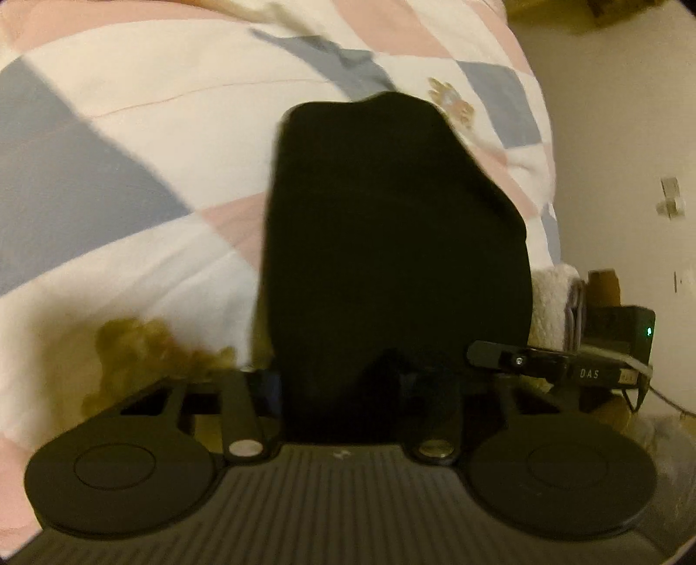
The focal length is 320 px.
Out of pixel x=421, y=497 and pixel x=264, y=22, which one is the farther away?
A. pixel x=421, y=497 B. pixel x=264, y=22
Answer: B
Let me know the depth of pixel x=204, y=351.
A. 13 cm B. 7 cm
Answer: A
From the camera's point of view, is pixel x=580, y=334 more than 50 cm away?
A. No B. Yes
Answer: A
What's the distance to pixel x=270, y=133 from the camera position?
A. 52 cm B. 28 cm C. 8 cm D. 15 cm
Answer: D
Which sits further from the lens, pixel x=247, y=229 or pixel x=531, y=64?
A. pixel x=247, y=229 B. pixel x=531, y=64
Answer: B
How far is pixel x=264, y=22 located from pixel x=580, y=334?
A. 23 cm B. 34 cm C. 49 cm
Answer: C
